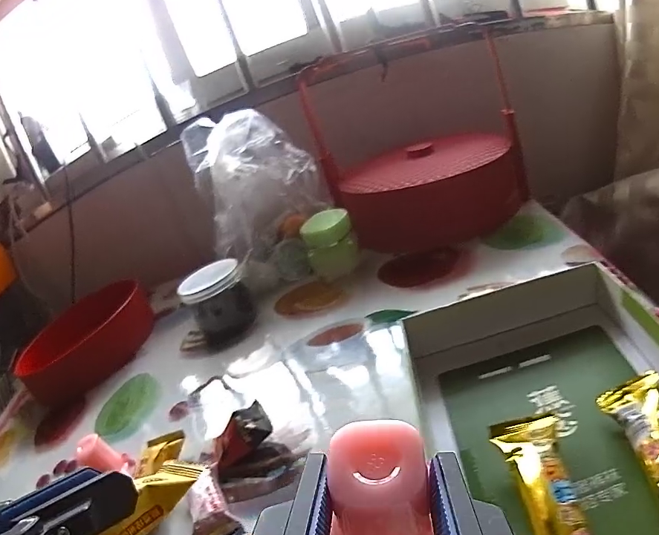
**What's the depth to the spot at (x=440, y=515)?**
88 mm from the camera.

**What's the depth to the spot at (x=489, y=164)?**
449 mm from the camera.

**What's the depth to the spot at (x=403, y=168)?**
506 mm from the camera.

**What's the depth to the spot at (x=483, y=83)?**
616 mm from the camera.

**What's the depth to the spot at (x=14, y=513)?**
128 mm from the camera.

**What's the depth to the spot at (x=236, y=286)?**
465 mm from the camera.

